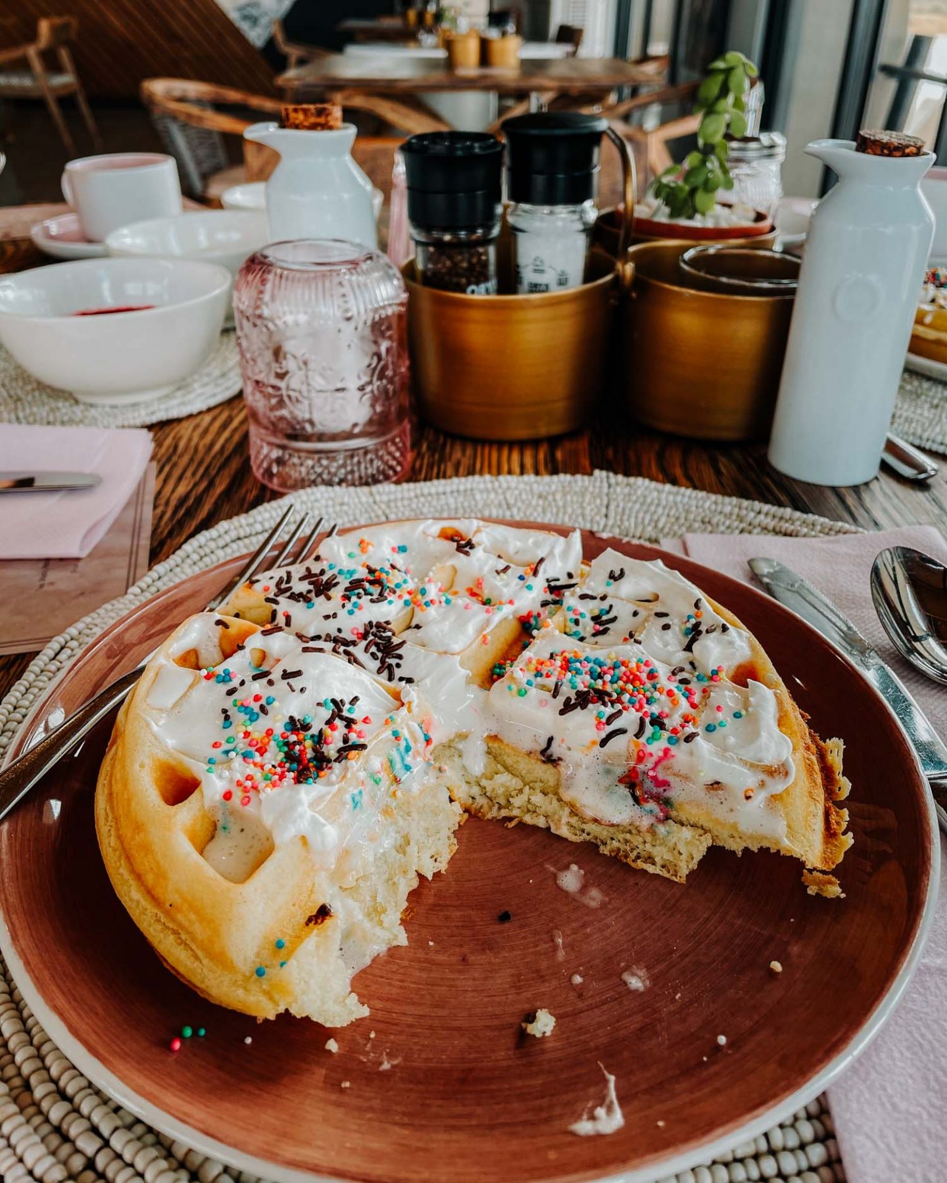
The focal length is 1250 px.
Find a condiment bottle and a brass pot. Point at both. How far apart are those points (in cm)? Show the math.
Condiment bottle: at (852, 316), depth: about 59.5 cm
Brass pot: at (515, 348), depth: about 64.1 cm
Offset in the image plane: about 15.9 cm
Depth offset = 64.1 - 59.5 = 4.6 cm
Total distance = sqrt(offset in the image plane^2 + depth offset^2) = sqrt(15.9^2 + 4.6^2) = 16.6 cm
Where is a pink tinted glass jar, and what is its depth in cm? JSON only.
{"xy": [323, 365], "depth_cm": 62.9}
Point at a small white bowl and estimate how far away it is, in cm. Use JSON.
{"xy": [193, 238], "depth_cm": 85.6}
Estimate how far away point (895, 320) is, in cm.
59.4
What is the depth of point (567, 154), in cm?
61.2
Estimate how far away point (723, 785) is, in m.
0.460
